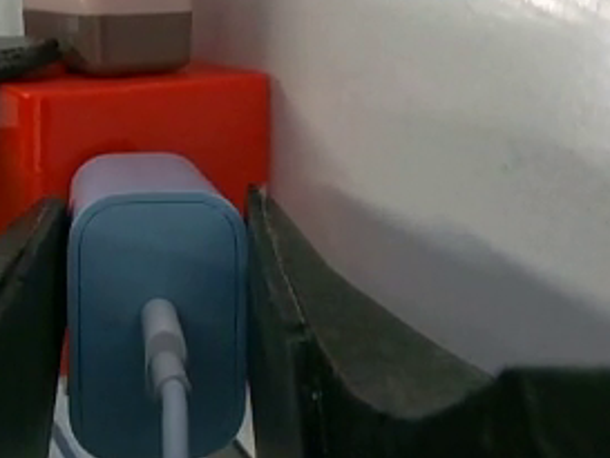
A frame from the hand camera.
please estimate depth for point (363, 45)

170 millimetres

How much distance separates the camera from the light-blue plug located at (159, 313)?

129 millimetres

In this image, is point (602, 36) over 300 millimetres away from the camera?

no

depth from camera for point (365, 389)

74 millimetres

